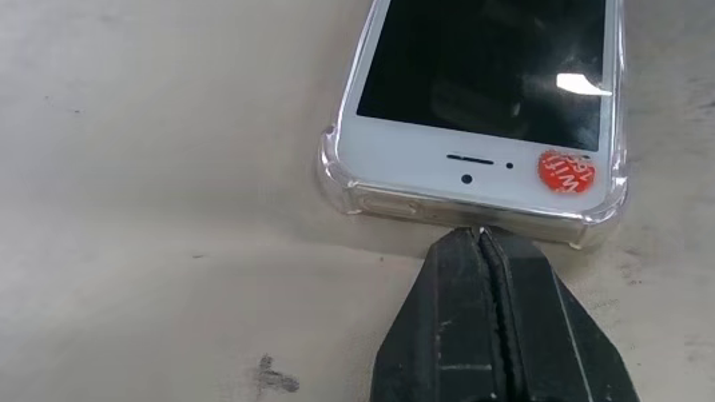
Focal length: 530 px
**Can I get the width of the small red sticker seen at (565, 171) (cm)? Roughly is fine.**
1

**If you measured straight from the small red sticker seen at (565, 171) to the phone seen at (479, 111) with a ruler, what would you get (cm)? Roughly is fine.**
2

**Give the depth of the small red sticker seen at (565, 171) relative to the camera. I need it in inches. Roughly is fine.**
4

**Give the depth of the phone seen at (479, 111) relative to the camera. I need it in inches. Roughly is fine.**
4

